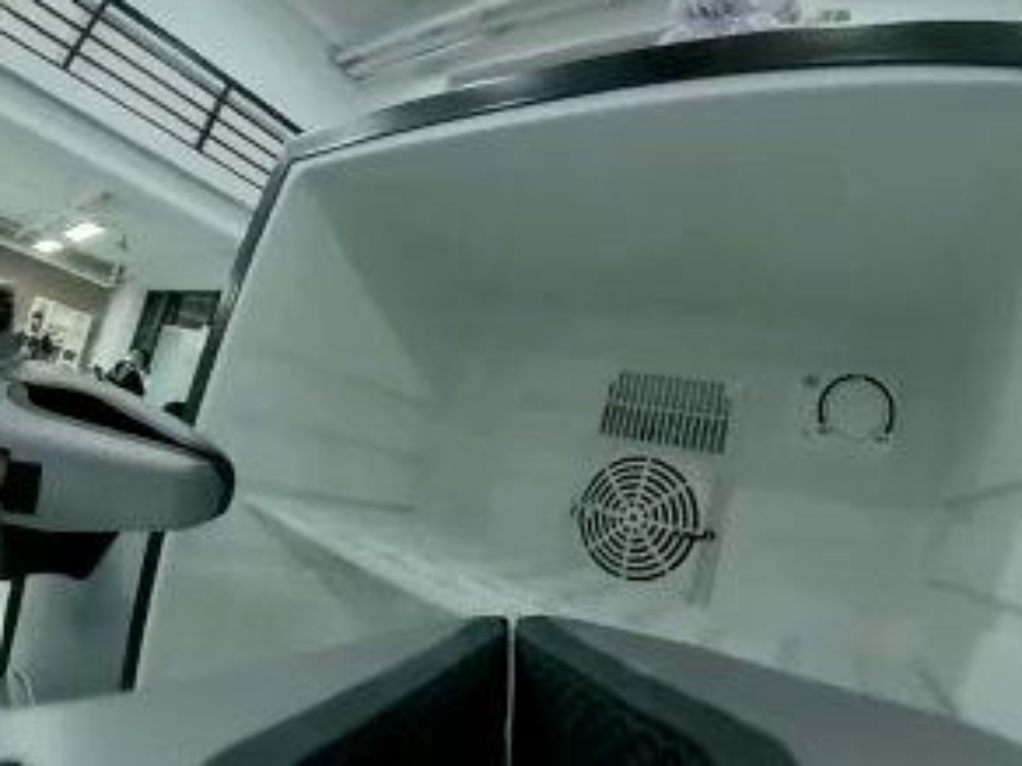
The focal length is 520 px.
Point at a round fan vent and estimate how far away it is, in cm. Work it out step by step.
Pixel: (635, 515)
Opposite edges: (595, 475), (681, 562)
Apparent span = √((681 − 595)² + (562 − 475)²) = 122 px
Actual span ≈ 8.0 cm
Depth = focal length × actual span ÷ apparent span = 520 × 8.0 ÷ 122 = 34.1 cm
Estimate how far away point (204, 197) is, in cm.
392.5
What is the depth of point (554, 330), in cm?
41.3
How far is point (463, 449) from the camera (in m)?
0.422
